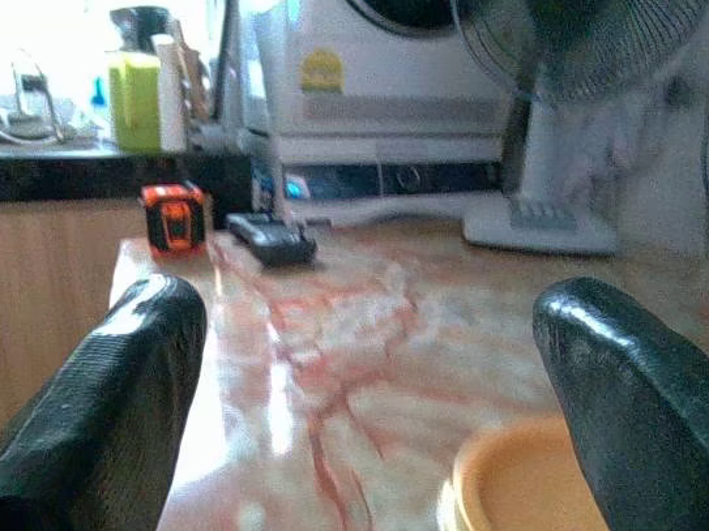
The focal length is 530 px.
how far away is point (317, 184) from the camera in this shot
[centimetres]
96.7 cm
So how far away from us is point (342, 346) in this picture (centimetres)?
44.5 cm
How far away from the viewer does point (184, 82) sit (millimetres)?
1003 mm
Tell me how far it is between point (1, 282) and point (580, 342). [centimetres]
111.6 cm
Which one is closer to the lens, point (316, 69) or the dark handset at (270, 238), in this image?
the dark handset at (270, 238)
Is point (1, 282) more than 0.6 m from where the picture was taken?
yes
